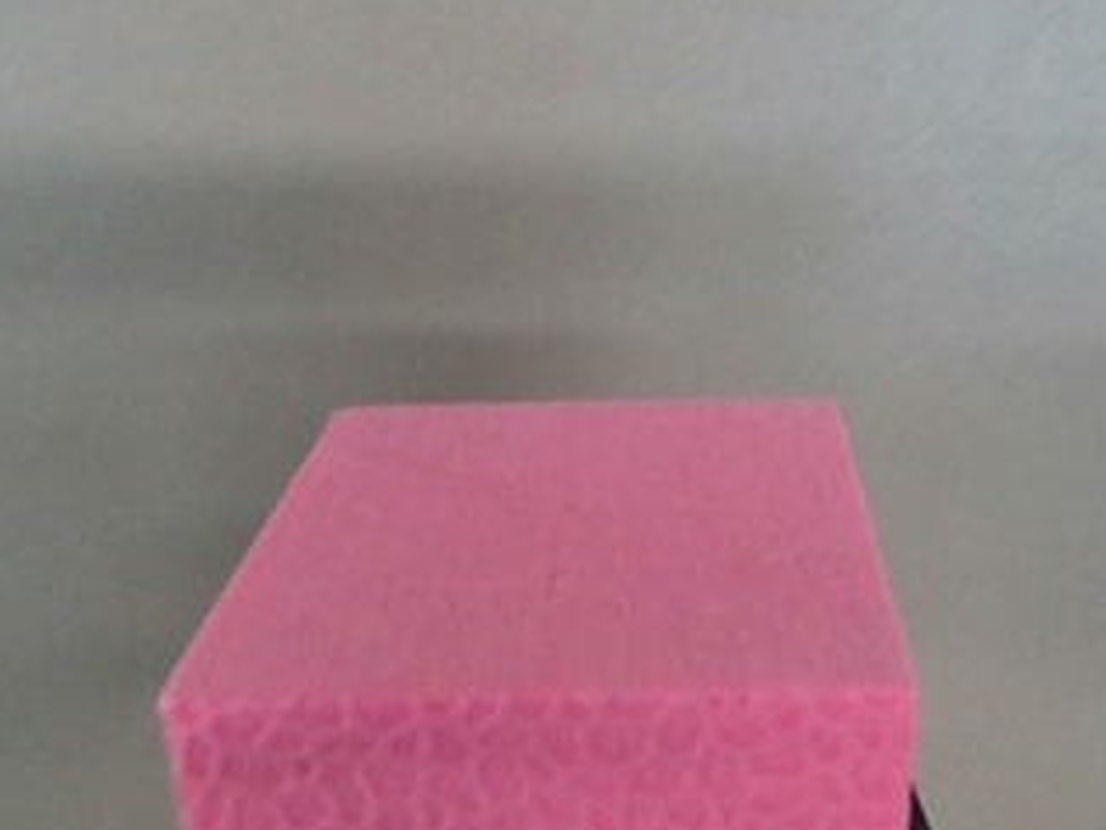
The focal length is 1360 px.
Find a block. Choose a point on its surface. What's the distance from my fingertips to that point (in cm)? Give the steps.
Where the fingertips would meet: pixel (587, 765), depth ≈ 16.4 cm
Block: pixel (540, 712), depth ≈ 10.7 cm
Ahead = object depth - fingertip depth = 10.7 - 16.4 = -5.7 cm
Right of the fingertips ≈ 0.0 cm
Down from the fingertips ≈ -2.5 cm
Distance = √(ahead² + right² + down²) = √((-5.7)² + 0.0² + (-2.5)²) = 6.2 cm
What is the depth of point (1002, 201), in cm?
29.4
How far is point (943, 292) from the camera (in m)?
0.30
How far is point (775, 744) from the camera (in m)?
0.11
